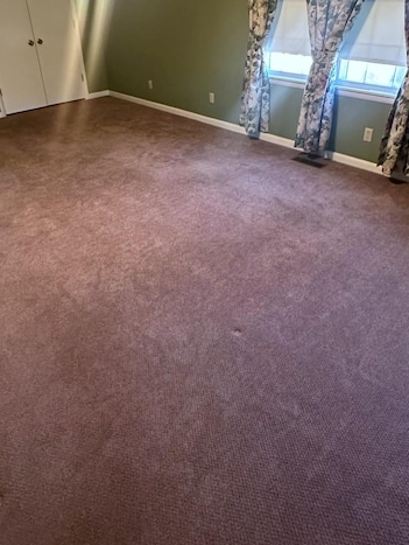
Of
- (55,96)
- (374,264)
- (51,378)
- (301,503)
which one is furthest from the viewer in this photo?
(55,96)

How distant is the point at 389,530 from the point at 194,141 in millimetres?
3503

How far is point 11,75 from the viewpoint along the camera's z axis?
15.8 ft

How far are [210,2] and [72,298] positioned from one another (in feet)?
11.3

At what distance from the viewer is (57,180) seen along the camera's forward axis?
3367mm

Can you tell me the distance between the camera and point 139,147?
13.0 ft

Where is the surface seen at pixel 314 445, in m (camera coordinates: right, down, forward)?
(0.39, 0.60, 1.58)

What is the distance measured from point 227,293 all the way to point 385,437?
0.95 m

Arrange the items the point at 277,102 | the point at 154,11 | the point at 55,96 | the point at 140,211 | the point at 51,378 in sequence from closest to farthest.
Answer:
the point at 51,378 < the point at 140,211 < the point at 277,102 < the point at 154,11 < the point at 55,96

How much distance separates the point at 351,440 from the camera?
1595 mm

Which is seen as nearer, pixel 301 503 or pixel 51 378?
pixel 301 503

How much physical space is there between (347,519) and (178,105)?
4.49m

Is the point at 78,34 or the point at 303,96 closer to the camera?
the point at 303,96

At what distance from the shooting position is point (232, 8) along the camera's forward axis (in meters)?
3.61

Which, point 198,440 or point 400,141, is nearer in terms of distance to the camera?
point 198,440

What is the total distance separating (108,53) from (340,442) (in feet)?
18.8

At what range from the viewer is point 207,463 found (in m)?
1.52

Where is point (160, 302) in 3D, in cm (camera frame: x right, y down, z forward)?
(-24, 14, 216)

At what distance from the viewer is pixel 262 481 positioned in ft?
4.87

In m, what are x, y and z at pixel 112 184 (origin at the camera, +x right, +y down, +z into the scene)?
(-0.79, -0.77, 3.28)

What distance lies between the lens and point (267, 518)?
1.40 m

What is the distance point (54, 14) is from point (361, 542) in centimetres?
604

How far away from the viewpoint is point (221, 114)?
4310 mm
